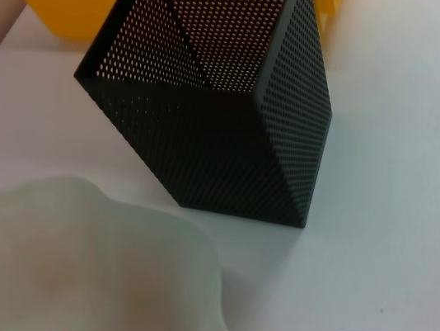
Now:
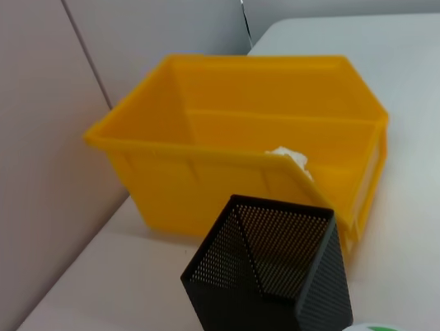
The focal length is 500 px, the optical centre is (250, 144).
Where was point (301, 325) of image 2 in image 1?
[266, 120]
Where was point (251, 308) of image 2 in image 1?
[190, 105]
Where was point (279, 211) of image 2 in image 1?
out of view
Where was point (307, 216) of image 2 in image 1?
out of view
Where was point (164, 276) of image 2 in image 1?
[86, 96]
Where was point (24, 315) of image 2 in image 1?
out of view
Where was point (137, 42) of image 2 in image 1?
out of view
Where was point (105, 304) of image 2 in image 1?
[15, 137]
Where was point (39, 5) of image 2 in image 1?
out of view
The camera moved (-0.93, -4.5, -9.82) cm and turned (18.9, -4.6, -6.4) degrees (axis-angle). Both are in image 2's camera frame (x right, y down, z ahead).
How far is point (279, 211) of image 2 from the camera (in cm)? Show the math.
In image 1: out of view, so can't triangulate
Estimated depth ≈ 32.2 cm
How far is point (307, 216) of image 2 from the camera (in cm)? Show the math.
In image 1: out of view, so can't triangulate
Estimated depth ≈ 31.3 cm
